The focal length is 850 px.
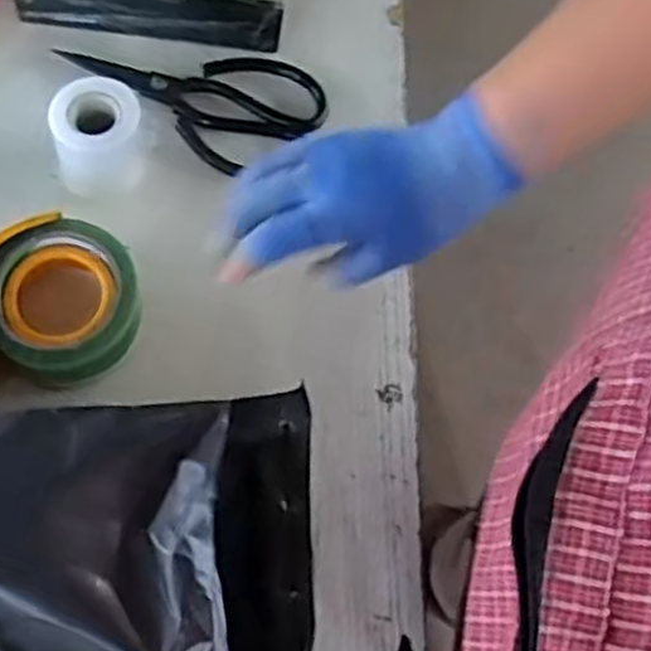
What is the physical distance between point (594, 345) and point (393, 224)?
0.543 ft

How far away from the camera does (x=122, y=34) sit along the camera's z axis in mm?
644

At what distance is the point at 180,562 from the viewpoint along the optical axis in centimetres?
42.1

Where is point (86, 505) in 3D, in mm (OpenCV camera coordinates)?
(-123, 92, 420)

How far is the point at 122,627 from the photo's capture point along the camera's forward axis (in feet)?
1.35

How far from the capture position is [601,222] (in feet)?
4.76

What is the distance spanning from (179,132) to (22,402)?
23.5 centimetres

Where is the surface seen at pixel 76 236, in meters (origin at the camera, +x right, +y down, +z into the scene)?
(-0.162, -0.058, 0.531)

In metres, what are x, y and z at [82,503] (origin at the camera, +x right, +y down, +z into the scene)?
(-0.125, 0.091, 0.420)

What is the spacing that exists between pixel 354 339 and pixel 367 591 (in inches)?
6.62

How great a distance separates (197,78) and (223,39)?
4.4 cm

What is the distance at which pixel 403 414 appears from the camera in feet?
1.88

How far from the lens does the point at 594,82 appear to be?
452 millimetres

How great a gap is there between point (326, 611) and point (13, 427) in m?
0.22

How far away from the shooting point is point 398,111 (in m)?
0.68

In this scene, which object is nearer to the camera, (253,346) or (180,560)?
(180,560)

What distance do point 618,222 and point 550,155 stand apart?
3.308ft

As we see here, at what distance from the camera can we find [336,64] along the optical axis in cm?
68.1

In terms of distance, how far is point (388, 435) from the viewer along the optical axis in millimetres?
569
